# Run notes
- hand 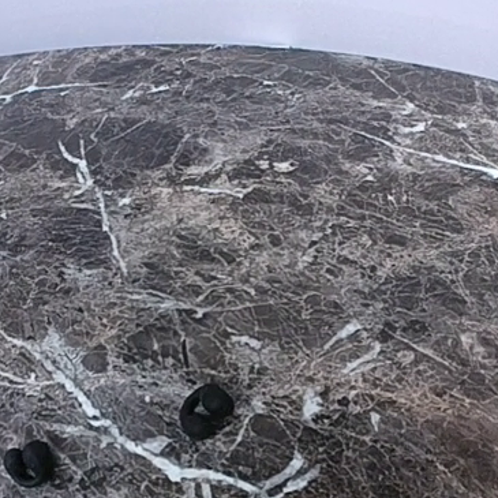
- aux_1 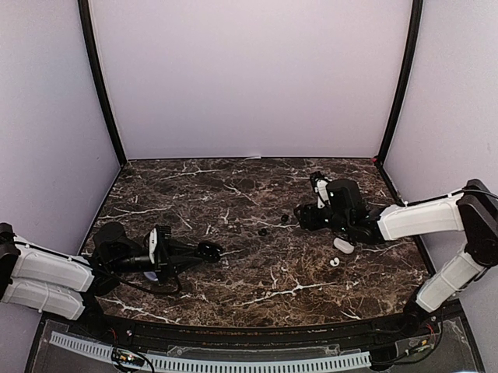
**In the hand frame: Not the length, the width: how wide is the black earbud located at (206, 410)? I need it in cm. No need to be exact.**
3 cm

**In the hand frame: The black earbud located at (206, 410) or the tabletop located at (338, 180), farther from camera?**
the tabletop

